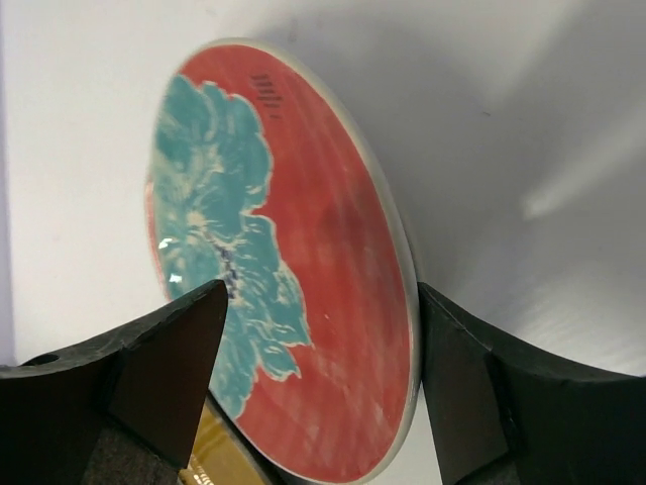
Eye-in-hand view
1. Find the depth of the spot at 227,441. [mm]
315
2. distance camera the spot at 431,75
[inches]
6.4
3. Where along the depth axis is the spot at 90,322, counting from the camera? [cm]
50.7
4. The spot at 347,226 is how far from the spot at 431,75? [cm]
7.2
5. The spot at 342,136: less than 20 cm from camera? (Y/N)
Y.
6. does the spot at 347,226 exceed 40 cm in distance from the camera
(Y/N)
N.
